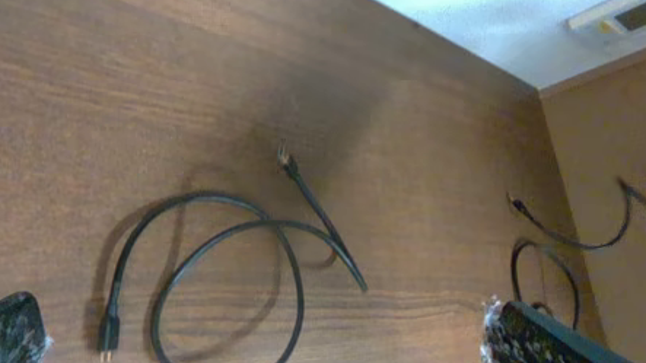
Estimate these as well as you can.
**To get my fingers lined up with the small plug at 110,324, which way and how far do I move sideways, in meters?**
0.110 left

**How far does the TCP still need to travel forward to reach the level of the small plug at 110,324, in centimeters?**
15.9

